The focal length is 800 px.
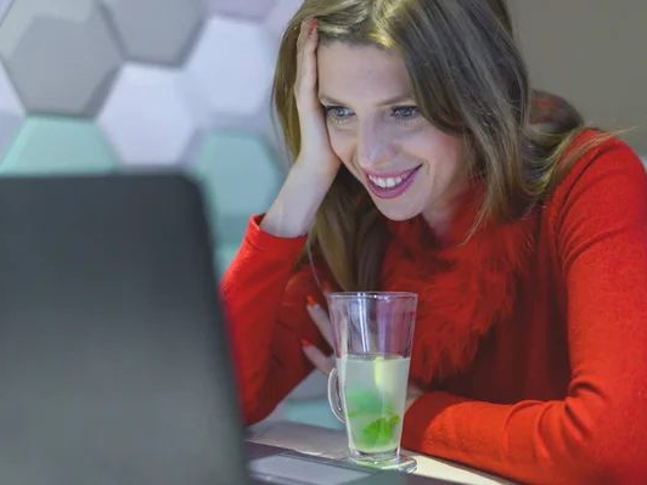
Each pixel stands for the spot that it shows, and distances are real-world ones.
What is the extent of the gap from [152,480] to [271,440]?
0.54m

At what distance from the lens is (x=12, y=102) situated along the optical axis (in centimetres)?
123

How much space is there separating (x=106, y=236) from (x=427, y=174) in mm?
700

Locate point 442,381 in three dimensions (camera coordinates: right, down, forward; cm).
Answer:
(17, 20, 113)

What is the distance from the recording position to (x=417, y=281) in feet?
3.81

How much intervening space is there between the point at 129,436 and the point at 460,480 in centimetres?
45

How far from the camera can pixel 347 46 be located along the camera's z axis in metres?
1.05

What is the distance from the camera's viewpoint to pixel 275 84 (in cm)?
126

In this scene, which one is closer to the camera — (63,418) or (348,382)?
(63,418)

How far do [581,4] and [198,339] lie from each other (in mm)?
1464

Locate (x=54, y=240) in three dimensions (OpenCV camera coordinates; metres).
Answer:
(-0.15, 0.00, 0.45)

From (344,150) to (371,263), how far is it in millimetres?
212

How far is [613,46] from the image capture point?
5.30 ft

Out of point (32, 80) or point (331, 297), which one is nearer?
point (331, 297)

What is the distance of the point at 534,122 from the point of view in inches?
45.1

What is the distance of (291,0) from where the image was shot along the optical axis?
1.59 metres

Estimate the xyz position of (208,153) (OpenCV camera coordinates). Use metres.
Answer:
(-0.21, -0.16, 1.46)

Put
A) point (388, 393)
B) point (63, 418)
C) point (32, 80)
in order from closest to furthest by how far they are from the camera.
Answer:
point (63, 418), point (388, 393), point (32, 80)

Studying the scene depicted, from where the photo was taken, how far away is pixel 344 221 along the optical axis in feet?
4.24

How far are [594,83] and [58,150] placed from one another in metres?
1.07

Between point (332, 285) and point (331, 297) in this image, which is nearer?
point (331, 297)

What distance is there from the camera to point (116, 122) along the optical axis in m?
1.33

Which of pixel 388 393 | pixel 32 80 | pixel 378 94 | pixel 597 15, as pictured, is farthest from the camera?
pixel 597 15
